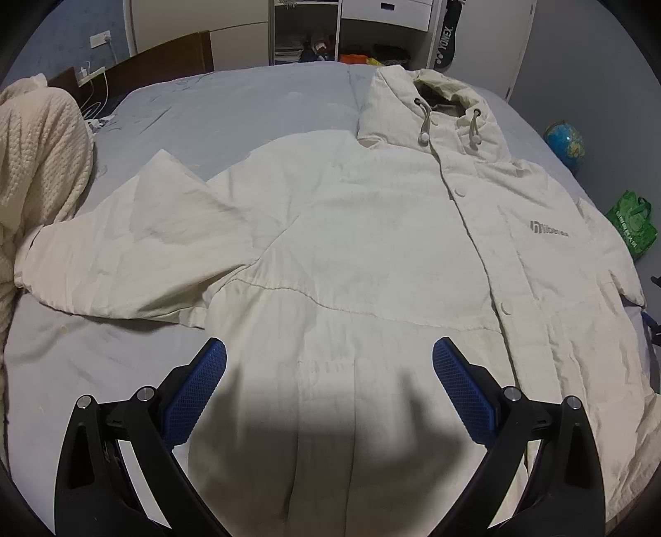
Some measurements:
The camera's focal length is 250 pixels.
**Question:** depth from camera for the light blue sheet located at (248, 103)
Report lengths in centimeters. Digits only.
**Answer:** 48

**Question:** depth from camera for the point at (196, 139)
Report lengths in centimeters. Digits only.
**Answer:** 39

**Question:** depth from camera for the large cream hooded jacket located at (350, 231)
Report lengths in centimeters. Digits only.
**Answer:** 24

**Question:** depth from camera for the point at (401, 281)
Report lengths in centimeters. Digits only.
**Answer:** 22

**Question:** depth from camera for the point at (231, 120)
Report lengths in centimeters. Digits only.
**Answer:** 43

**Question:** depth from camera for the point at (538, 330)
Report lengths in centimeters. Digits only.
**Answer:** 19

